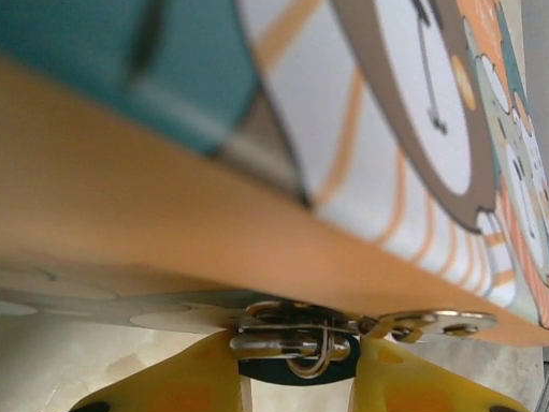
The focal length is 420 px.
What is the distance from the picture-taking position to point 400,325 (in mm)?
74

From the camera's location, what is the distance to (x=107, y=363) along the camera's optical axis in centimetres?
11.2

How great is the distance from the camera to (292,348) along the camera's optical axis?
7.5 cm

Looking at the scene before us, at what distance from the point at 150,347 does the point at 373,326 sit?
0.071 metres

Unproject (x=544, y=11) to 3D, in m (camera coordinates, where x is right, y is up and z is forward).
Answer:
(0.390, 0.282, 0.585)

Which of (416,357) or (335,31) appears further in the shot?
(416,357)

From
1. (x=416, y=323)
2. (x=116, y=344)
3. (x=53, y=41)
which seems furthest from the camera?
(x=116, y=344)

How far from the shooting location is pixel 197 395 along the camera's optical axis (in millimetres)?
69

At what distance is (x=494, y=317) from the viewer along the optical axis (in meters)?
0.070

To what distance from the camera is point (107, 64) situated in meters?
0.028

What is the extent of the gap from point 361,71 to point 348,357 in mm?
57

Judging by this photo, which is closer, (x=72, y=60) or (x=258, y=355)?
(x=72, y=60)

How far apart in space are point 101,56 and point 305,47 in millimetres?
18

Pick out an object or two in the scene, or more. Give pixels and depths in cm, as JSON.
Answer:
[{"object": "small teal padlock", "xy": [278, 368], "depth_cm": 8.3}, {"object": "metal hasp", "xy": [280, 321], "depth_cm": 7.8}]

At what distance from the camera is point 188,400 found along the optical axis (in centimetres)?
6.8

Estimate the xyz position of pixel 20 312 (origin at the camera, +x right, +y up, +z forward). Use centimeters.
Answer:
(-5.5, -2.3, 9.4)

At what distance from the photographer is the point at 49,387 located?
3.98 inches

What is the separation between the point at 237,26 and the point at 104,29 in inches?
0.40
